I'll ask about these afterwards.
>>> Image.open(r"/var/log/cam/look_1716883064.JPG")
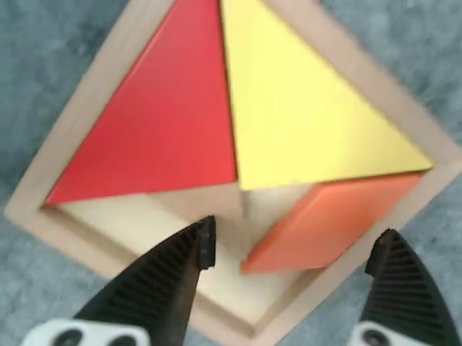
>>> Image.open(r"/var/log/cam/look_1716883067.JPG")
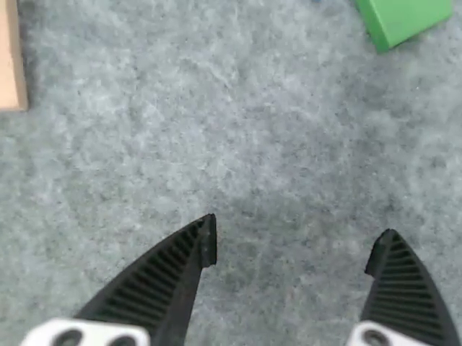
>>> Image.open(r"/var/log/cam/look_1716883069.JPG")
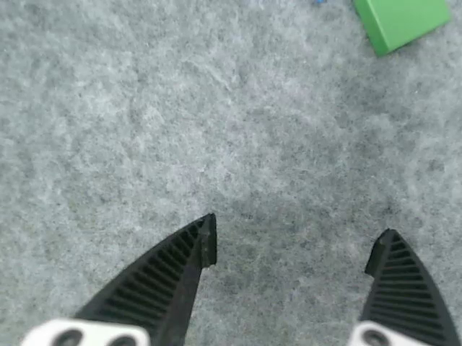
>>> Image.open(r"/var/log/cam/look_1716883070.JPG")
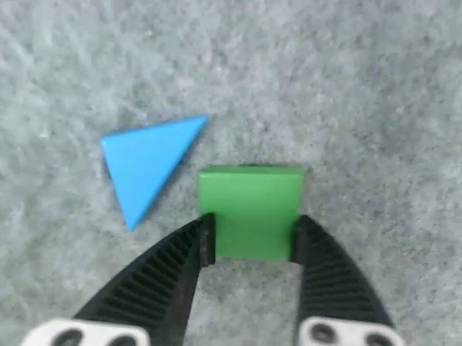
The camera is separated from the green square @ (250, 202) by 0.11 meters.
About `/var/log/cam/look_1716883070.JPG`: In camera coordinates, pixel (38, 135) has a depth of 0.10 meters.
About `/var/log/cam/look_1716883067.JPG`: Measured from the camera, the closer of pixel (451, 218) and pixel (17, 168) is pixel (17, 168).
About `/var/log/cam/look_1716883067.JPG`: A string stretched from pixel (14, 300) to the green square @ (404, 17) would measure 0.19 meters.
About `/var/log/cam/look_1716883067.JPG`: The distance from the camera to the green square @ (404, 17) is 0.14 meters.
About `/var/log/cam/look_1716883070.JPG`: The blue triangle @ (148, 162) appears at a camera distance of 0.10 meters.
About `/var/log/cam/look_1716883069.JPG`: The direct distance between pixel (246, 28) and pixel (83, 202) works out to 0.10 meters.
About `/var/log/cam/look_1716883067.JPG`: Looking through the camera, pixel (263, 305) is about 0.14 meters away.
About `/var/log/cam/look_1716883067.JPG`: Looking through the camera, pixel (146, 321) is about 0.08 meters away.
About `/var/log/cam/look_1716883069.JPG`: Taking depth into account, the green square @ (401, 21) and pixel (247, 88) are 0.07 meters apart.
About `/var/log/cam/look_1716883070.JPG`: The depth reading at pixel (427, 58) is 0.12 meters.
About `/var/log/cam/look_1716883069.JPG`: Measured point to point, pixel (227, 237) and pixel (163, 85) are 0.07 meters apart.
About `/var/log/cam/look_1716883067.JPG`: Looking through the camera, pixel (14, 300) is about 0.13 meters away.
